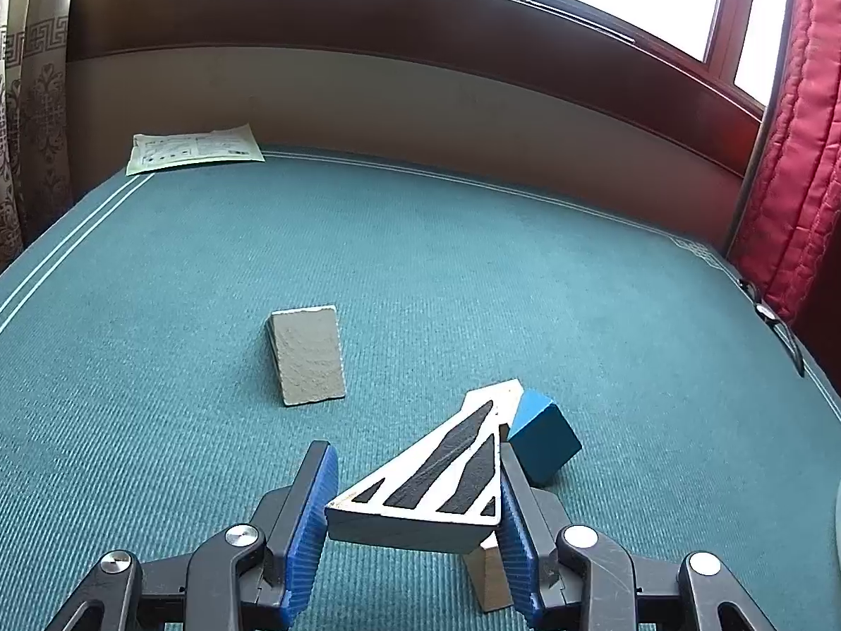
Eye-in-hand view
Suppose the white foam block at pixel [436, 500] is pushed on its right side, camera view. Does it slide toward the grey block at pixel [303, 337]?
yes

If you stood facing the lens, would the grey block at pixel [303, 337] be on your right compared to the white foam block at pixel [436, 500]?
yes

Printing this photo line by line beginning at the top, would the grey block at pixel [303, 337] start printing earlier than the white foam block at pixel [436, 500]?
yes

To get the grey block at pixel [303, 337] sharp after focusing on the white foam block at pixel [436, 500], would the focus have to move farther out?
yes

